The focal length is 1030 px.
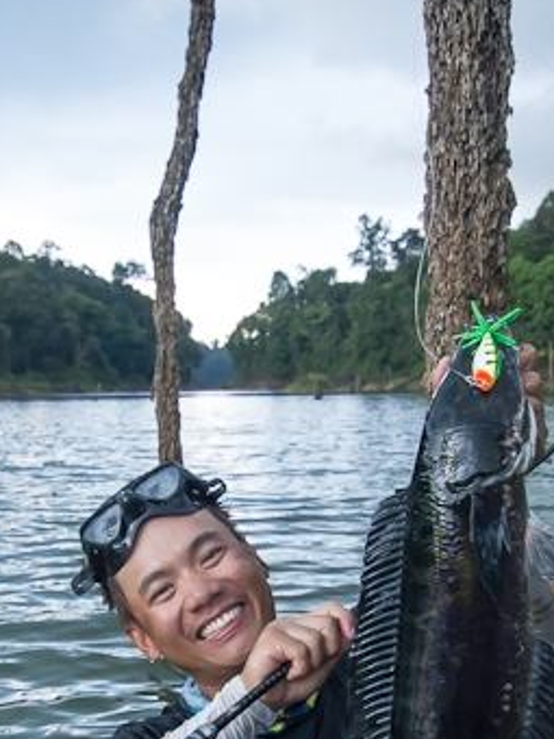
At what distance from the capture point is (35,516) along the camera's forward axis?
1731 centimetres

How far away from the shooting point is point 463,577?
9.35ft

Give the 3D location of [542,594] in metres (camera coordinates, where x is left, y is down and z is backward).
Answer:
(-0.86, 0.73, -3.29)

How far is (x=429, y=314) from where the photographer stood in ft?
17.2

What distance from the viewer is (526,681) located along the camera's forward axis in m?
3.00

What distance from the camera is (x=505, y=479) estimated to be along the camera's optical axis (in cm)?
274

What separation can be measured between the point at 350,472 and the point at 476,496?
23.5 m

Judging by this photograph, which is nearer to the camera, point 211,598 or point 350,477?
point 211,598

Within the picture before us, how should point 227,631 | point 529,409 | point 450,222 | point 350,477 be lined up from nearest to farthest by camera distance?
point 529,409 < point 227,631 < point 450,222 < point 350,477

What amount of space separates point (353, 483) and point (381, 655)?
19957 millimetres

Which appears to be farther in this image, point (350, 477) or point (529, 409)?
point (350, 477)

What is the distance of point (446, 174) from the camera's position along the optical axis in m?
5.25

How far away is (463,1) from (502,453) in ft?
11.1

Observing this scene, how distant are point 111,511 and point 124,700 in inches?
137

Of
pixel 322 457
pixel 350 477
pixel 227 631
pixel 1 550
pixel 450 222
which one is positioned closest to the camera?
pixel 227 631

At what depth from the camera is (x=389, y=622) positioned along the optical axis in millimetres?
3067

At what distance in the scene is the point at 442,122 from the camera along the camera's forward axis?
5.35 m

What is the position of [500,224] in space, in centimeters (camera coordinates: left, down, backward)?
(-109, -68, -521)

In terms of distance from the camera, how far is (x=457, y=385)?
9.48ft

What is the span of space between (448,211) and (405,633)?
107 inches

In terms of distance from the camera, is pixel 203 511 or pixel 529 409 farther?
pixel 203 511

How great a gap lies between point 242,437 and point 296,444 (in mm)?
6552

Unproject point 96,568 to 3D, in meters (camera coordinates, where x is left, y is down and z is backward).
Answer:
(0.75, 0.83, -4.18)
